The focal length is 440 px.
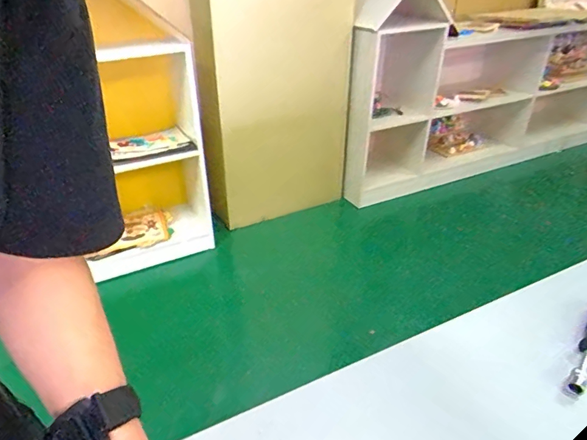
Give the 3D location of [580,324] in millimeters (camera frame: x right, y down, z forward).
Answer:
(337, 123, 540)

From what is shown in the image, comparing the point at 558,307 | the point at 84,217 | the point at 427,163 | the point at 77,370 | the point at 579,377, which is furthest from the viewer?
the point at 427,163

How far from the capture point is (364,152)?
2469mm

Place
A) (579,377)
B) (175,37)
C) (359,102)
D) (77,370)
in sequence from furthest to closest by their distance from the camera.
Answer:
(359,102) → (175,37) → (579,377) → (77,370)

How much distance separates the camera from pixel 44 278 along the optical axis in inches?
11.56

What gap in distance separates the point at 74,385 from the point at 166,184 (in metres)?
1.860

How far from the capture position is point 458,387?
19.80 inches

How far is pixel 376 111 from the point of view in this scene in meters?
2.461

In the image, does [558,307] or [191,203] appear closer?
[558,307]

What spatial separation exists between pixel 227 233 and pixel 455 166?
1462mm

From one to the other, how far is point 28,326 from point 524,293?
58.0 cm

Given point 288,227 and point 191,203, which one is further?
point 288,227

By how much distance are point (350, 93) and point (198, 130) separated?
0.866 m

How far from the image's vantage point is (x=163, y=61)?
6.211ft

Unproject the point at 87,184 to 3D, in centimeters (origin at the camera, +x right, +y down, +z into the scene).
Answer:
(-15.5, -2.7, 31.9)

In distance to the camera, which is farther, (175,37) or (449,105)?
(449,105)

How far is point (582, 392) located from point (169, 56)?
184.3cm

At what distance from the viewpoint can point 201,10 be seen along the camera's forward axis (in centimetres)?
186.0

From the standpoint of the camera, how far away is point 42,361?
0.952 feet

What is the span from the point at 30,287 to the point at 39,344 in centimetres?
4.0

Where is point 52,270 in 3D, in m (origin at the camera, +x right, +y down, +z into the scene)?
(-0.170, 0.035, 0.296)

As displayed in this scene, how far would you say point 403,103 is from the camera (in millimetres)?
2345

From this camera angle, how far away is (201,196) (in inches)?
80.07
